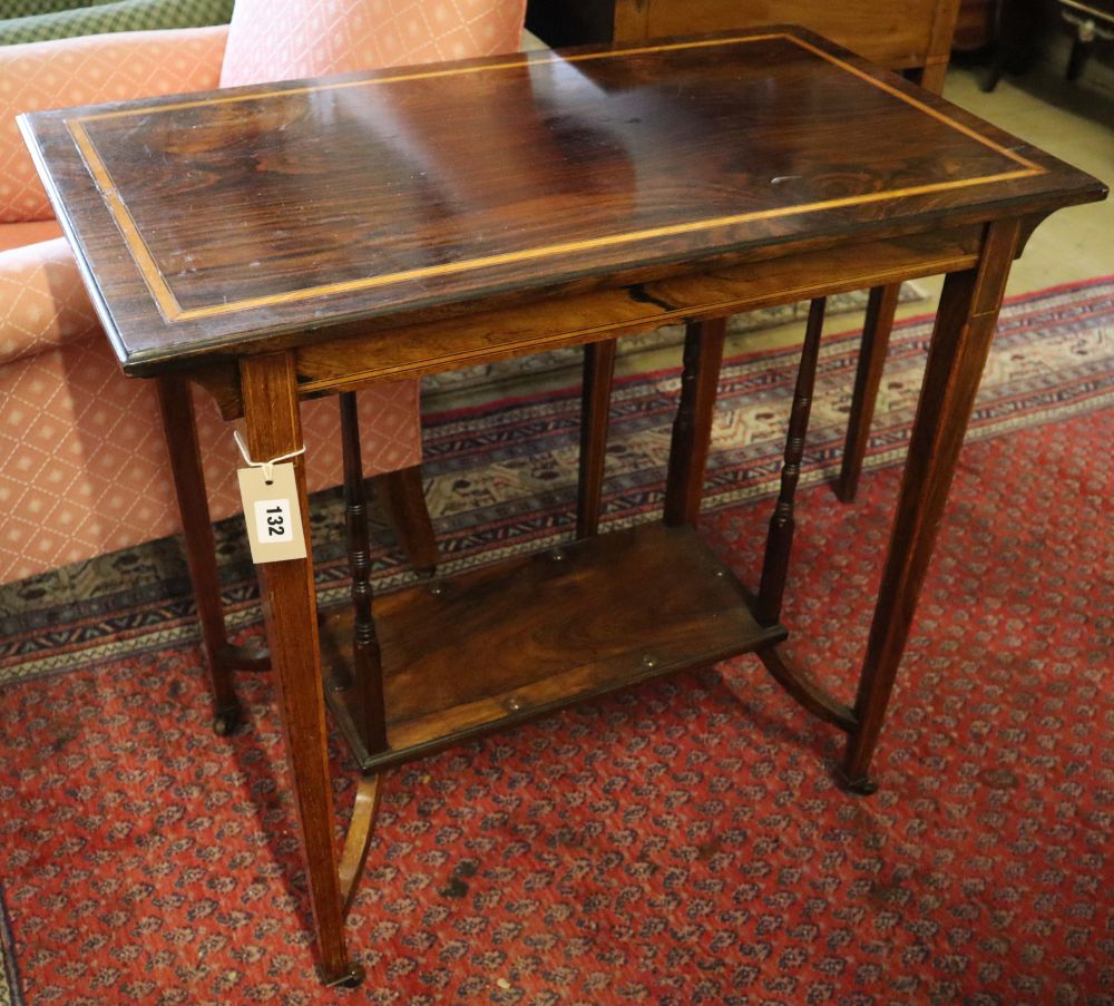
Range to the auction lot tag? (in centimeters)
139 cm

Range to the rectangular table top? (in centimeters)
152 cm

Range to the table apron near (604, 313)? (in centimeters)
145 cm

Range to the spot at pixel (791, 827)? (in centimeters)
188 cm

